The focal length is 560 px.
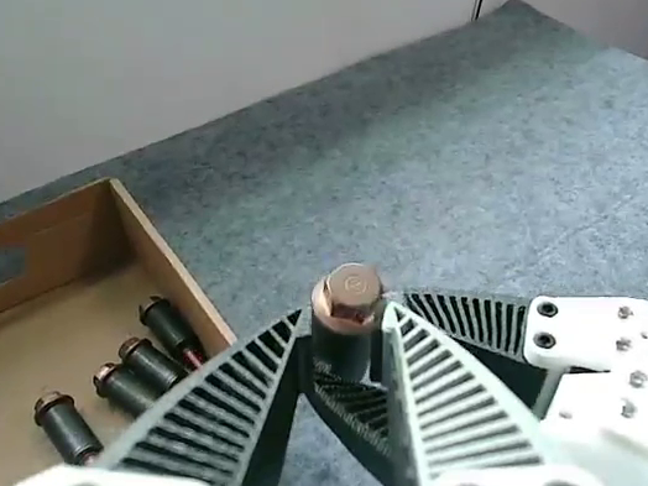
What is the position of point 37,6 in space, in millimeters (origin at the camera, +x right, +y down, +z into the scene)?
(-198, -163, 388)

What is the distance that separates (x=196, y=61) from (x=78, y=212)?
0.203 metres

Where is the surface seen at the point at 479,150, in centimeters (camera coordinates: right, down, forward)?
(13.1, -7.9, 47.2)

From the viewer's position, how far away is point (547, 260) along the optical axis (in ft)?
1.293

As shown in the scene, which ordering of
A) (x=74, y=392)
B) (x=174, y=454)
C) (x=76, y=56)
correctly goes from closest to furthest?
(x=174, y=454) < (x=74, y=392) < (x=76, y=56)

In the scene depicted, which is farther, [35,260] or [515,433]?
[35,260]

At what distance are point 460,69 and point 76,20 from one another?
0.349 meters

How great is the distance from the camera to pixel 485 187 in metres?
0.442

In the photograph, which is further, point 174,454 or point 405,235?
point 405,235

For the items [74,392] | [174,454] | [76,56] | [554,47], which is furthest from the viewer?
[554,47]

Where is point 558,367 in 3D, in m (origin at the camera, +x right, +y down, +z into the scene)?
(0.062, 0.033, 0.148)

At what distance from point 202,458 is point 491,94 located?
1.668ft

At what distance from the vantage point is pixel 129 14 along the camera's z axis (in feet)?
1.422

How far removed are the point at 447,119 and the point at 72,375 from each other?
1.178 ft

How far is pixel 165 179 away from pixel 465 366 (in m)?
0.352

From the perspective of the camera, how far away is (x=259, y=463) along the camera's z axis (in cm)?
9.1

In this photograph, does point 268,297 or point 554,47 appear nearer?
point 268,297

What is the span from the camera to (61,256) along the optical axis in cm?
35.6

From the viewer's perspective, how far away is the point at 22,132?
434 millimetres

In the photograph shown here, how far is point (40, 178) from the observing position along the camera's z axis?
46.6 cm

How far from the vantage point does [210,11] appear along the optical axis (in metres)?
0.472

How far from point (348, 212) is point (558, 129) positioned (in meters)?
0.225

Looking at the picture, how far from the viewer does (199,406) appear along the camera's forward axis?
0.308 feet
